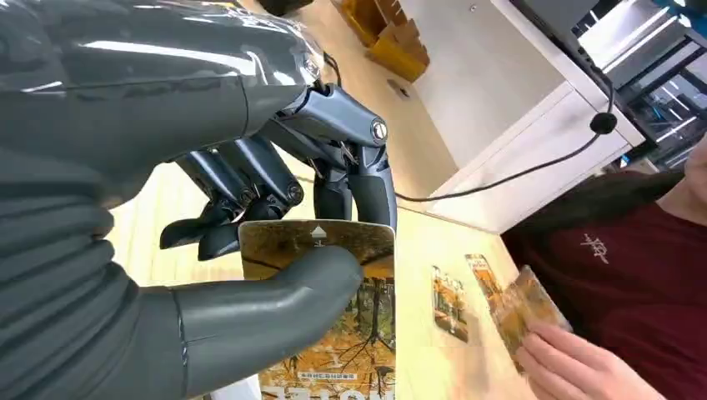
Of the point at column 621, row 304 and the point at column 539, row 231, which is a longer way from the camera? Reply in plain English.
Of the point at column 621, row 304 and the point at column 539, row 231, the camera is farther from the point at column 539, row 231.
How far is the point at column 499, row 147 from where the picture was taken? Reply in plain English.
In camera coordinates, the point at column 499, row 147 has a depth of 435 mm.
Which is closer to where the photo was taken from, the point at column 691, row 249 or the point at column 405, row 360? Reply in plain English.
The nearer to the camera, of the point at column 691, row 249 and the point at column 405, row 360, is the point at column 405, row 360.
